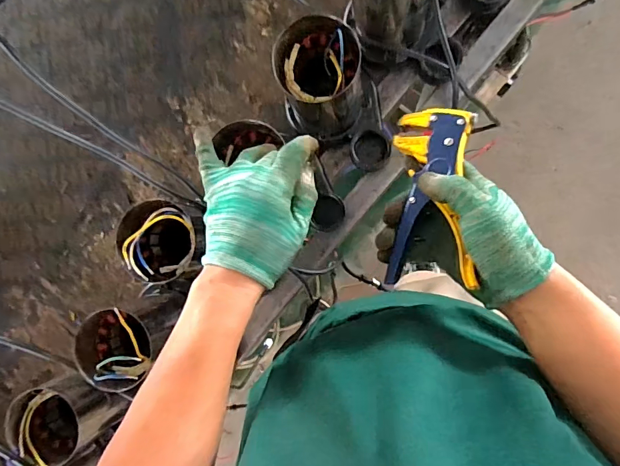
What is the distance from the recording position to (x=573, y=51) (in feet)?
4.06

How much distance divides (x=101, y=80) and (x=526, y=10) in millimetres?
618

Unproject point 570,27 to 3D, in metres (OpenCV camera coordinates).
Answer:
(0.757, -0.596, 1.230)

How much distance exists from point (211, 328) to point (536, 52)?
1.29 metres

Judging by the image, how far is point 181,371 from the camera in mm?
343

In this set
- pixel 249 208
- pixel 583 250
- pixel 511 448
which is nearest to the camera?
pixel 511 448

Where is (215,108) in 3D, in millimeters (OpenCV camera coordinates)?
(-142, -185, 631)

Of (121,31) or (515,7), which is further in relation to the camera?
(121,31)

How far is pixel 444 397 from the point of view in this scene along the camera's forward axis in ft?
0.95

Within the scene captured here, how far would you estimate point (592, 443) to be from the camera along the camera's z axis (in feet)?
1.08

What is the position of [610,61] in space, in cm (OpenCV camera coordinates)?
(87.8, -50.0, 123.8)

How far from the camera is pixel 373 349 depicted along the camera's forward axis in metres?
0.35

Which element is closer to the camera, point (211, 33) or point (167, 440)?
point (167, 440)

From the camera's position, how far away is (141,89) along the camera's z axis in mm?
641

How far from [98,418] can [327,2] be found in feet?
2.04

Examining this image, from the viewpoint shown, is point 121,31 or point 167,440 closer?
point 167,440

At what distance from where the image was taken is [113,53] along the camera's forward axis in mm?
648

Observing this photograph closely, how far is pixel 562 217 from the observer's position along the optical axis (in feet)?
3.90

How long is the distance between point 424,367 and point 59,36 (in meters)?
0.71

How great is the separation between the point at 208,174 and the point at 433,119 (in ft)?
0.73

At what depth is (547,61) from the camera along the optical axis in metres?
1.24

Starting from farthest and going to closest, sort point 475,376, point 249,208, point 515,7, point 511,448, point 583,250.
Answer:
point 583,250 → point 515,7 → point 249,208 → point 475,376 → point 511,448

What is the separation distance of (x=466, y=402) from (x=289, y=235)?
0.19 m
